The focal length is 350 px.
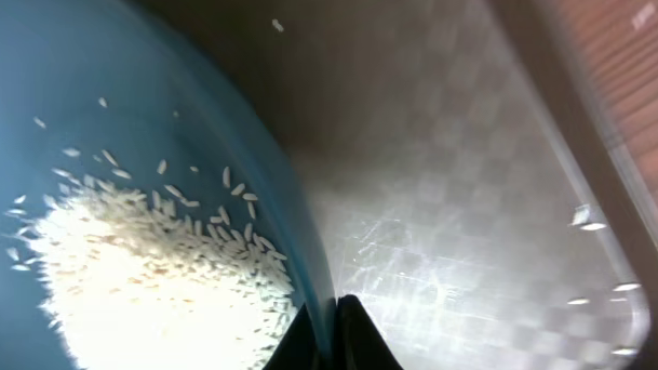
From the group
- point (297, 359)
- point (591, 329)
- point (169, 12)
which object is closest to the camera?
point (297, 359)

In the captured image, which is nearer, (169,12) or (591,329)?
(169,12)

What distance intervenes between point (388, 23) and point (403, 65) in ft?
0.06

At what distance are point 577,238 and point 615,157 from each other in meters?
0.04

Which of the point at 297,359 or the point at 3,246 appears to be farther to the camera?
the point at 3,246

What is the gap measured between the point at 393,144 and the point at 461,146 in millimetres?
30

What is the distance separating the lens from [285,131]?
15.4 cm

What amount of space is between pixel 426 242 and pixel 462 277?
0.082ft

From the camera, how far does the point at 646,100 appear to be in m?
0.15

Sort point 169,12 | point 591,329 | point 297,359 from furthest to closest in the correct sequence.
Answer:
point 591,329 → point 169,12 → point 297,359

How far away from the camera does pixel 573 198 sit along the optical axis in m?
0.16

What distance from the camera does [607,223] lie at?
0.521ft

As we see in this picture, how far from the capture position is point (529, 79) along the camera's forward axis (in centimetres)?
14.9

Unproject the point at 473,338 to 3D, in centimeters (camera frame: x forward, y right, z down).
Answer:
(16.9, 7.1, 7.5)

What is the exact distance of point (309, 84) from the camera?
151 millimetres

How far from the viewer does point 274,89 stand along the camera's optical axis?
0.497 ft

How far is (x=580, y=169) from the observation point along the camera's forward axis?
0.15 meters

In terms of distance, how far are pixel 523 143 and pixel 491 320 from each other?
8.5cm

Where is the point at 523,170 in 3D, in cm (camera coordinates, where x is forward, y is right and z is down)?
(15.5, 8.6, -0.6)

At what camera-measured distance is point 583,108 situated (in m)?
0.15

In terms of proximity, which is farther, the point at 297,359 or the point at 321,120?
the point at 321,120

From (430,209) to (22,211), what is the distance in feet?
0.59

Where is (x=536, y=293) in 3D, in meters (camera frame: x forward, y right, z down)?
(0.165, 0.099, 0.052)
